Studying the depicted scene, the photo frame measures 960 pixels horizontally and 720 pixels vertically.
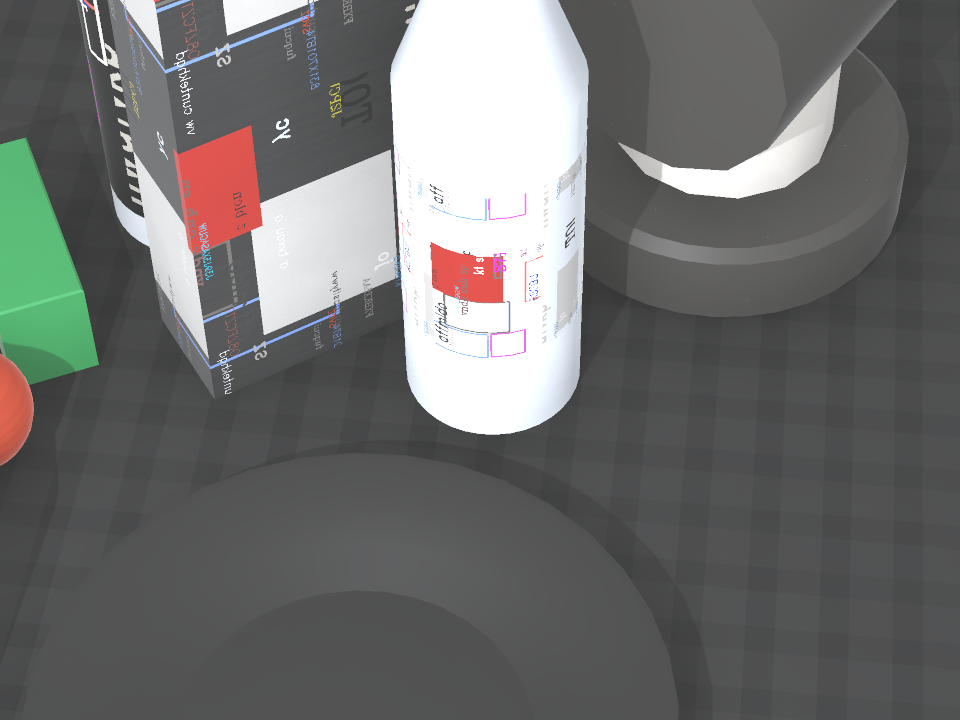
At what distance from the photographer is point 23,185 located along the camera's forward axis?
33.35 inches

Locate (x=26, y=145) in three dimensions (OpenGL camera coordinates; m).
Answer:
(-0.160, 0.076, -0.860)

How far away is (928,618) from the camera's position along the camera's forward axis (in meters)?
0.774

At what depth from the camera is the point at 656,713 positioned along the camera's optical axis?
2.393ft

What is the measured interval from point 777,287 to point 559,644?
162 millimetres

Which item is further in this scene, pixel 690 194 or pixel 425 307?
pixel 690 194

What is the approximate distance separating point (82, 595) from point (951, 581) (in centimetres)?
27.6

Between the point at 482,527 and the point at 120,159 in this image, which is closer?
the point at 482,527

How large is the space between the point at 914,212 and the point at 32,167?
0.317 metres

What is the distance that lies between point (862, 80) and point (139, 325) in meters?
0.274

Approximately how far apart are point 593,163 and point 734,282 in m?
0.067

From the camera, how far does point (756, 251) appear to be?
2.724 ft

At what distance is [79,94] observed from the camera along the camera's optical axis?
3.062ft

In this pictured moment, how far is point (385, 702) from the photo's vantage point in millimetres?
751

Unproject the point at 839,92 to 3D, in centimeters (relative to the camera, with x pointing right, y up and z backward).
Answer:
(12.9, 9.6, -87.8)

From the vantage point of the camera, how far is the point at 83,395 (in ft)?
2.746

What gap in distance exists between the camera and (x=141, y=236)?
2.887ft

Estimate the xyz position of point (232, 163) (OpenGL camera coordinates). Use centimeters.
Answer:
(-7.7, 6.1, -75.9)

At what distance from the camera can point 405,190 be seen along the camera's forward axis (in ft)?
2.480

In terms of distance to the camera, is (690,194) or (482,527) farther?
(690,194)

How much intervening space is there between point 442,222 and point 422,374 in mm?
83
